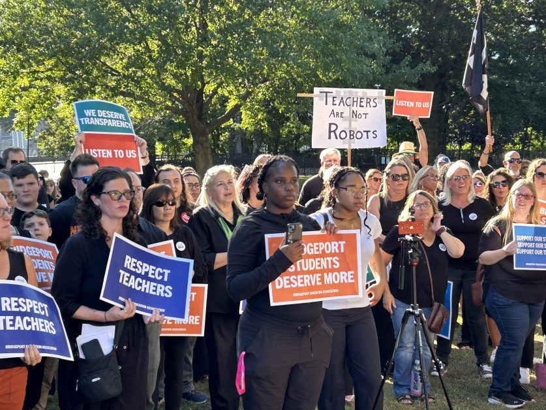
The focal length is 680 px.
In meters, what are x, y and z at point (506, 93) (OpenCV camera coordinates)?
(11.87, -5.68, 34.47)

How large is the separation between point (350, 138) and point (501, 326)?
4.36 meters

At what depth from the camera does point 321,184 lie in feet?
26.8

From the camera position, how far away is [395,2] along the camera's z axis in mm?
34575

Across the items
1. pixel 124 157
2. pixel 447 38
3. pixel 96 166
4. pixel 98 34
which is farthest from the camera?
pixel 447 38

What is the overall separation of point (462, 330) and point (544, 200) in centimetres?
212

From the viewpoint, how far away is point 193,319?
548 centimetres

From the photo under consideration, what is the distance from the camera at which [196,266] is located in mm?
5425

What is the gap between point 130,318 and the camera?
160 inches

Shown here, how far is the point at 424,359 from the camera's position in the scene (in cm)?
637

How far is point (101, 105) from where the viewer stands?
23.7ft

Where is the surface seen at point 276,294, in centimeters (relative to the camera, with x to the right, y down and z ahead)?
(2, 52, 397)

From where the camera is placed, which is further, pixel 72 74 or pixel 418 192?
pixel 72 74

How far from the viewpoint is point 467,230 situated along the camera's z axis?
7371mm

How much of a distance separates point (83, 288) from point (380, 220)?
409 centimetres

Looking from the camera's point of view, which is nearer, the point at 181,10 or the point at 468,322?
the point at 468,322

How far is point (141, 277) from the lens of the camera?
13.4ft

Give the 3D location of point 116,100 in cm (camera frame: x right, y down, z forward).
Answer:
(-635, -422, 2771)

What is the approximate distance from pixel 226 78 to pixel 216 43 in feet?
4.37

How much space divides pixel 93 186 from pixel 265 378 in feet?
4.96

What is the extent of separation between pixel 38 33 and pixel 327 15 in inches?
411

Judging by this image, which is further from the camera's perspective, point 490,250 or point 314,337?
point 490,250

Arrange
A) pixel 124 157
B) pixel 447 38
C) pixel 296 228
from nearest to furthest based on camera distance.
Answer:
pixel 296 228, pixel 124 157, pixel 447 38
